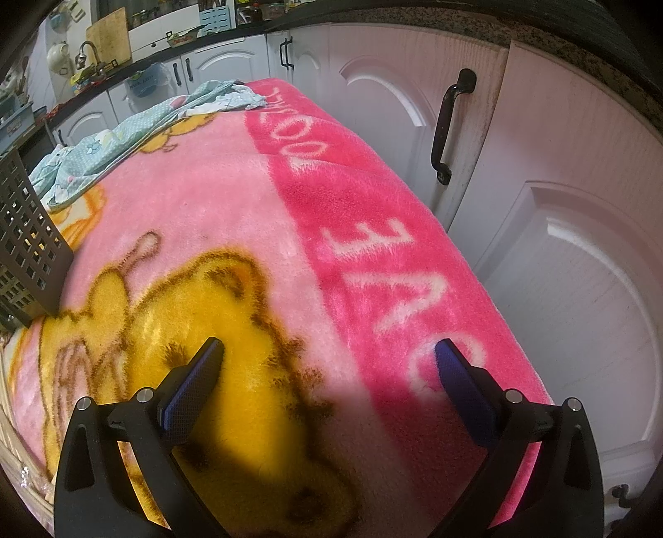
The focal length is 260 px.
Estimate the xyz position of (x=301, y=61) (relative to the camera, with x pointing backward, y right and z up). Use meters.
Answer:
(-0.533, -0.078, 0.591)

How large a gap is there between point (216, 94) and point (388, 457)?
0.513 meters

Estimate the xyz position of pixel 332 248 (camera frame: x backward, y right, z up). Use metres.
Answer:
(-0.134, 0.002, 0.012)

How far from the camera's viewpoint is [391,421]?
0.085 metres

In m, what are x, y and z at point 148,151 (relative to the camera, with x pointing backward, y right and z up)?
(-0.233, -0.227, 0.150)

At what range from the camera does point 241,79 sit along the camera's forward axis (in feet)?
2.981

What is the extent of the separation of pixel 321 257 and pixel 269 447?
3.68 inches

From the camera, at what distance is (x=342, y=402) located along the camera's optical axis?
90 millimetres

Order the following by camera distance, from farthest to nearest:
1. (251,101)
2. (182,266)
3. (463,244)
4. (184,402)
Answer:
1. (251,101)
2. (463,244)
3. (182,266)
4. (184,402)

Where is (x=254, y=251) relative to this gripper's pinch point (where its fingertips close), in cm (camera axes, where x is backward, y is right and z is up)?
(-0.4, -4.1, 4.7)

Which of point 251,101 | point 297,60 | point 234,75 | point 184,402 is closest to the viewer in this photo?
point 184,402

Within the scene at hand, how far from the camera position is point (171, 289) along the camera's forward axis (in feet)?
0.395

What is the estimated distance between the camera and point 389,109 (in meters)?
0.279

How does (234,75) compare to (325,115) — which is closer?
(325,115)

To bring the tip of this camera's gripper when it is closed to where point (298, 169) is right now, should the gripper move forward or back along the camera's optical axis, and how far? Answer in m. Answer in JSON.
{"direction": "forward", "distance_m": 0.035}

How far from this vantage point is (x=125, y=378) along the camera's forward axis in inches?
3.52

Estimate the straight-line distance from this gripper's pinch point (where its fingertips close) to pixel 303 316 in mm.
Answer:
26

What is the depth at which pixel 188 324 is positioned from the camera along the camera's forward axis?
0.358 ft

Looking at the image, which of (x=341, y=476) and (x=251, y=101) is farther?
(x=251, y=101)

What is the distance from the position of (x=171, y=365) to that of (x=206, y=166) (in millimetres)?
166

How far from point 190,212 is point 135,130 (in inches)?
10.23

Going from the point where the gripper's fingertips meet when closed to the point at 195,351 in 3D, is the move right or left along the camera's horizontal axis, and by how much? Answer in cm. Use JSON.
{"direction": "left", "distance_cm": 6.3}

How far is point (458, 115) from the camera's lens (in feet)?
0.593

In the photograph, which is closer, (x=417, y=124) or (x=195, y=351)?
(x=195, y=351)

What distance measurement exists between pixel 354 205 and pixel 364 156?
65 mm

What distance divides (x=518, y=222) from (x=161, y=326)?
0.844 ft

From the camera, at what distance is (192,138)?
232 mm
